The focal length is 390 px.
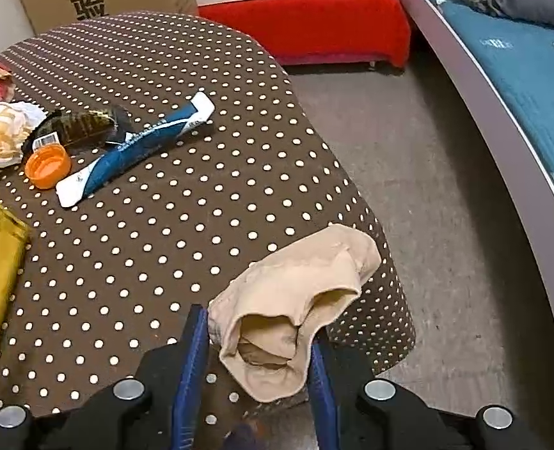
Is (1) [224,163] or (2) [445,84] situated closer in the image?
(1) [224,163]

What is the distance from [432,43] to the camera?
1.101 metres

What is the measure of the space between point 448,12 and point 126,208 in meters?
1.143

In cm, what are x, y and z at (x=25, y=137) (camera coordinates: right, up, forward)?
(-17.1, 6.0, 22.6)

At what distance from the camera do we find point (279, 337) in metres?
0.117

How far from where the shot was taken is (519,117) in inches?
25.97

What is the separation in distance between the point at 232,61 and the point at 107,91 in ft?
0.329

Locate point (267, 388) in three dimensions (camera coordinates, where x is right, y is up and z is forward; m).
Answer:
(-0.002, -0.052, 0.118)

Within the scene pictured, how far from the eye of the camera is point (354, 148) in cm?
122.1

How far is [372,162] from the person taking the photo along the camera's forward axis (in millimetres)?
1178

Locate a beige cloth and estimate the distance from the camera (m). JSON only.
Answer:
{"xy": [292, 309], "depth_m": 0.113}

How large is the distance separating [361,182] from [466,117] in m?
0.534

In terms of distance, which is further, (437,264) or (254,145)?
(437,264)

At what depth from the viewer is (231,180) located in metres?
0.200

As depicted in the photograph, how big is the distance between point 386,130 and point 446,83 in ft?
1.408

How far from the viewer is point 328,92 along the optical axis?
142.1cm

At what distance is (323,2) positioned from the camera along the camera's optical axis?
1.227m

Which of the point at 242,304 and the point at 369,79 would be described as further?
the point at 369,79
